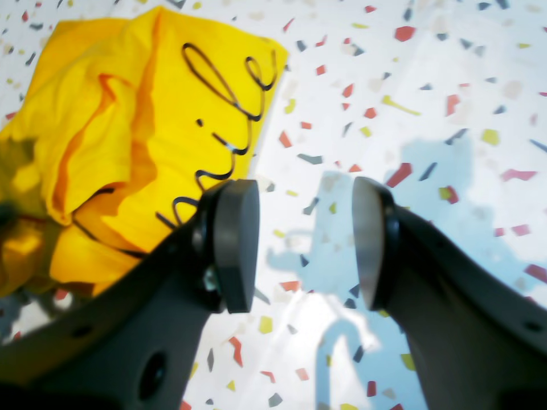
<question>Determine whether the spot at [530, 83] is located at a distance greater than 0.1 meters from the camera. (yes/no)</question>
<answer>Yes</answer>
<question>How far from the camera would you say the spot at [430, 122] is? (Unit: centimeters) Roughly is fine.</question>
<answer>I'd say 21 centimeters.</answer>
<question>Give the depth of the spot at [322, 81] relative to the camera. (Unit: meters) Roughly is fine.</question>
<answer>About 0.24 meters from the camera.</answer>
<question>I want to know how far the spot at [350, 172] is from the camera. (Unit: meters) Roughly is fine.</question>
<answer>Roughly 0.22 meters from the viewpoint.</answer>
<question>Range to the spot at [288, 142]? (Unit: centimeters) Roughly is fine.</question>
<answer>24 centimeters.</answer>
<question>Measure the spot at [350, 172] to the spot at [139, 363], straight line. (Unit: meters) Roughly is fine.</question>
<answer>Straight line: 0.18 meters.</answer>
